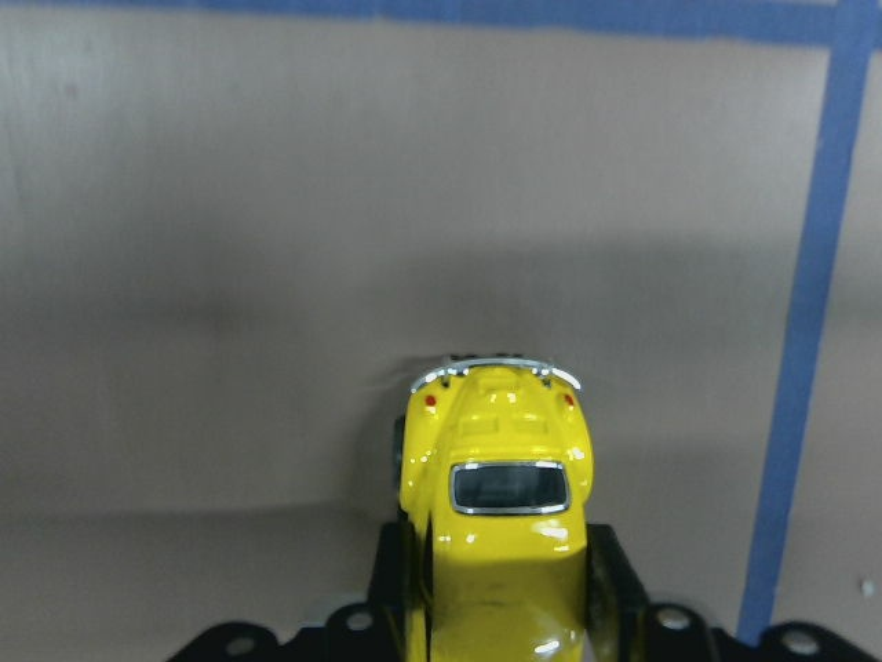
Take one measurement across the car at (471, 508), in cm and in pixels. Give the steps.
Actual size ≈ 4.3 cm
Endpoints: (400, 508), (583, 508)
Size in pixels = 583 - 400 = 183 px
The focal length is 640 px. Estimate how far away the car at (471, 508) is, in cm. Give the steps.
Distance = focal length · actual size / size in pixels = 640 · 4.3 / 183 = 15.0 cm
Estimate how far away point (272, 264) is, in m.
0.161
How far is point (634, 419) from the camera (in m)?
0.178
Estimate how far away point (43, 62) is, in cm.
14.6
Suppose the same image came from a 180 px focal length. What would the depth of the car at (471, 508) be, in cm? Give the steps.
Distance = focal length · actual size / size in pixels = 180 · 4.3 / 183 = 4.2 cm
